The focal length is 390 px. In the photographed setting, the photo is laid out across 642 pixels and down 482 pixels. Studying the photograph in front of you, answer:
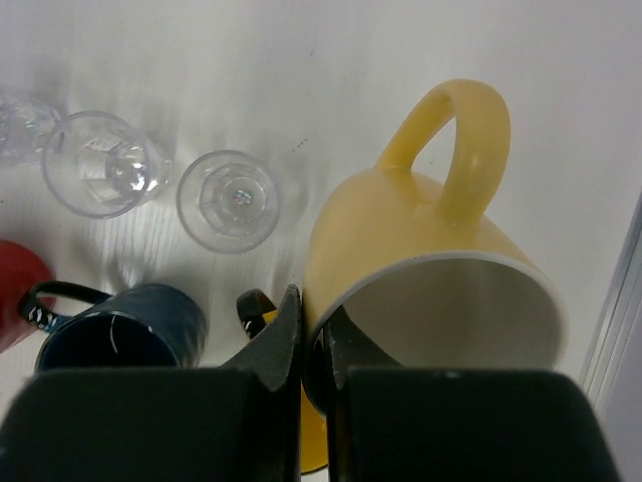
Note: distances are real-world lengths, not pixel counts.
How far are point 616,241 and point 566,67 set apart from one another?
153 mm

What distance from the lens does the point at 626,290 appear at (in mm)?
351

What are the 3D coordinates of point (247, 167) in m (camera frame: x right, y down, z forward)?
(-0.056, -0.058, 0.307)

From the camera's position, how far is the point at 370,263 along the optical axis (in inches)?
4.00

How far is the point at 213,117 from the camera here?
30.1cm

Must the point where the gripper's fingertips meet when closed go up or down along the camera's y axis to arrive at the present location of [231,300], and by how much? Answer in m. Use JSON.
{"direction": "down", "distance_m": 0.027}

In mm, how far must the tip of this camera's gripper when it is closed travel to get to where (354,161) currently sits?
186

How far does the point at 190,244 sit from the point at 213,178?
56mm

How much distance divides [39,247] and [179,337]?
151 mm

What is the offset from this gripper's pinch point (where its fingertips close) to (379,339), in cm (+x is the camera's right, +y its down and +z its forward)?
(2.6, 1.8, 0.8)

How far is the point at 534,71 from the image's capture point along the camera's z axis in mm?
311

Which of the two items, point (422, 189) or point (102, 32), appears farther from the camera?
point (102, 32)

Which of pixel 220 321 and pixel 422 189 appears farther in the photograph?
pixel 220 321

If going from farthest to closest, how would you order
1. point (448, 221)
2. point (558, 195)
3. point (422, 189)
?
point (558, 195)
point (422, 189)
point (448, 221)

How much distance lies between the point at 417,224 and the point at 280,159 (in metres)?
0.217

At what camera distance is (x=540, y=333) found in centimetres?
12.3

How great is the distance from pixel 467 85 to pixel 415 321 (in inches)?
3.73

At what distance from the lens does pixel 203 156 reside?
11.96 inches

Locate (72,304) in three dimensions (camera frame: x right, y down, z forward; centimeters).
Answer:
(-19.9, 5.1, 31.4)

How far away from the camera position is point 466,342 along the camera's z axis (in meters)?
0.148

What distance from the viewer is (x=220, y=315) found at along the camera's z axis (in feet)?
1.057

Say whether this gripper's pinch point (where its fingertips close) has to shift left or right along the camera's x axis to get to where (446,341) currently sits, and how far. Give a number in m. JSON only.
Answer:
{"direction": "right", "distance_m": 0.052}

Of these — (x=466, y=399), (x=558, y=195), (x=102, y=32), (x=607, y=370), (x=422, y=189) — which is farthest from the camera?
(x=607, y=370)

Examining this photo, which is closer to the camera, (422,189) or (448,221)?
(448,221)

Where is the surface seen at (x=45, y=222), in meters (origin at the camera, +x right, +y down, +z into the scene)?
(-0.214, -0.015, 0.304)

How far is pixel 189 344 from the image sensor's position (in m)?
0.266

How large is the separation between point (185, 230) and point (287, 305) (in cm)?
21.5
